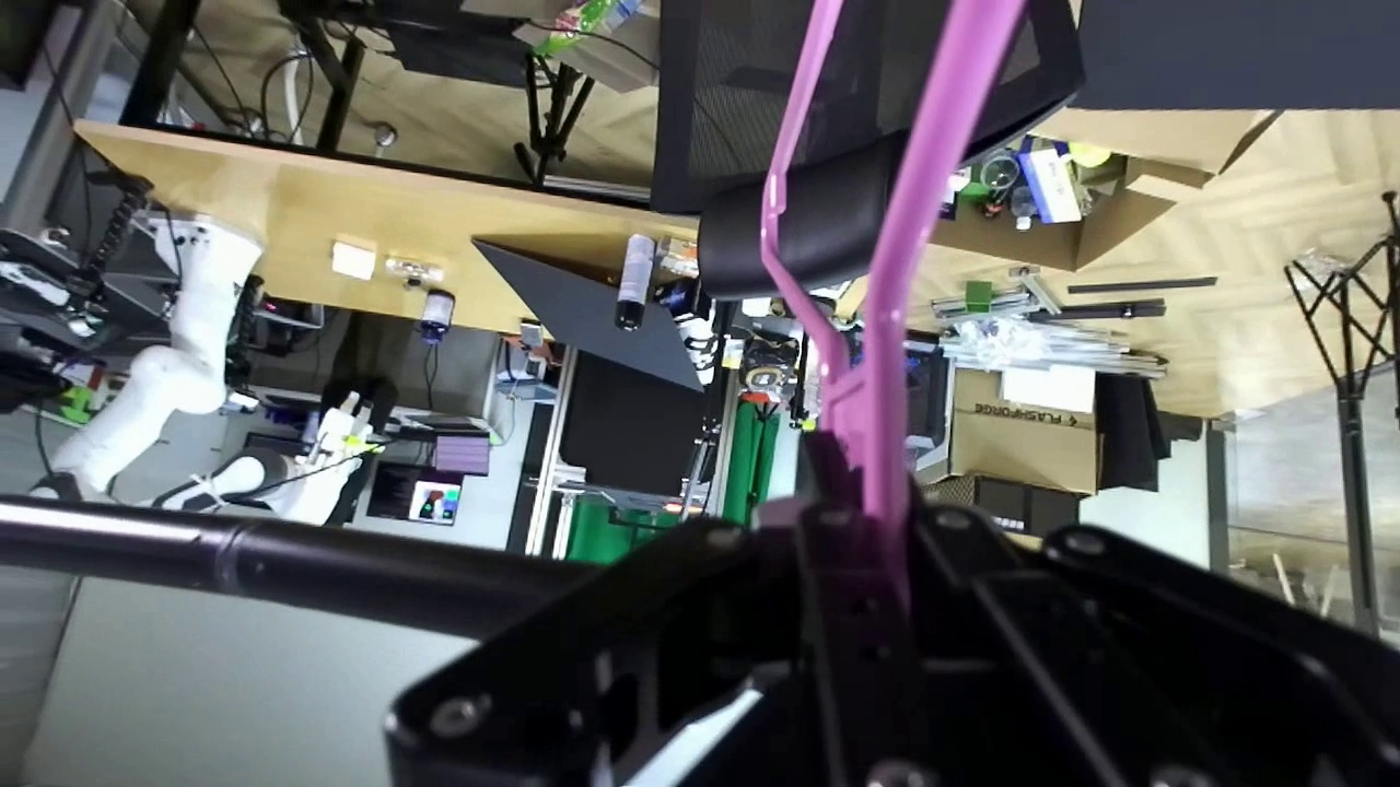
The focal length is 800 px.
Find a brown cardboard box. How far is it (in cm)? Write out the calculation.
Location: (1023, 444)
Edge pixels: (953, 421), (1098, 441)
Size in pixels = √((1098 - 953)² + (441 - 421)²) = 146 px
Actual size ≈ 66.8 cm
Depth = focal length × actual size / size in pixels = 800 × 66.8 / 146 = 366.0 cm
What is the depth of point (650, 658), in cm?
10.2
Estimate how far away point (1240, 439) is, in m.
4.10
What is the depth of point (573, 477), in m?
2.52
